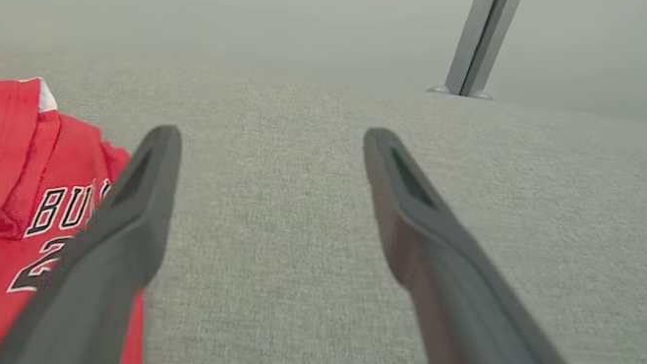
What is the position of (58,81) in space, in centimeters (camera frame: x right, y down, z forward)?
(-21.1, -7.8, 36.1)

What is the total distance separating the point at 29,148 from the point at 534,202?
30.8 centimetres

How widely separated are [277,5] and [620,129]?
454mm

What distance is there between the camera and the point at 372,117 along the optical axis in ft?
1.271

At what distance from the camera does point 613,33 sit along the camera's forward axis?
719 mm

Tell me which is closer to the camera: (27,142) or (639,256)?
(27,142)

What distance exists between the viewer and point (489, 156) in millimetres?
363

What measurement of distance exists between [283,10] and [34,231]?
54.2cm

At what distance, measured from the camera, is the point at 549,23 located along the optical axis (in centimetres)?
70.7

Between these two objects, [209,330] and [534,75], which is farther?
[534,75]

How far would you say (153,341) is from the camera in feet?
0.679

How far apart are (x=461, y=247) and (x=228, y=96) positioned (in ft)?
1.088

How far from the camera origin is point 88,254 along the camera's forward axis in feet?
0.232

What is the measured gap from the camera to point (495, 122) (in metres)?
0.416

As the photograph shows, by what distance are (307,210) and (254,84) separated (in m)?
0.172

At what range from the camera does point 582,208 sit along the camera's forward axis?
1.081 ft

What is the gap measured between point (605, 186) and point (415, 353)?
22.0 centimetres

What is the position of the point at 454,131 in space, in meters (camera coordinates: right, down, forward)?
(0.103, -0.040, 0.390)

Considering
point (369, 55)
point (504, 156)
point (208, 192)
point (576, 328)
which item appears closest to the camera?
point (576, 328)

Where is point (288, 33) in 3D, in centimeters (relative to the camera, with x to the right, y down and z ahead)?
(-5.2, -22.2, 70.4)

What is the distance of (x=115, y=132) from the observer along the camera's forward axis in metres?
0.310

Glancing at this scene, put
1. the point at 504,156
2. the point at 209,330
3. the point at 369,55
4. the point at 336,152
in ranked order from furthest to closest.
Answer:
the point at 369,55 > the point at 504,156 > the point at 336,152 > the point at 209,330

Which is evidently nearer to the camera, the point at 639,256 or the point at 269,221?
the point at 269,221
